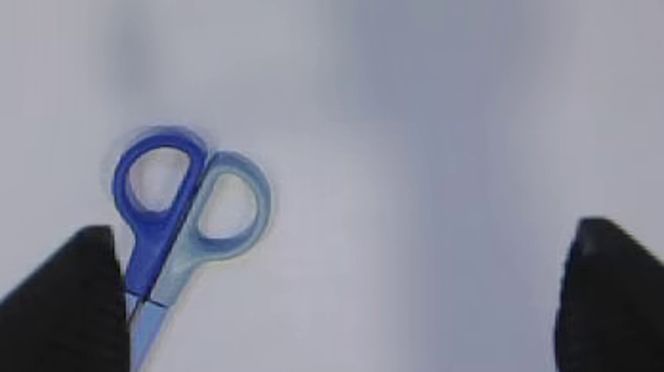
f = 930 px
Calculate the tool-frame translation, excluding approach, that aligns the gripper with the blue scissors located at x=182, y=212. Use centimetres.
left: 5 centimetres, down: 11 centimetres

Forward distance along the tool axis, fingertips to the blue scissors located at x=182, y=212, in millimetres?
166 millimetres

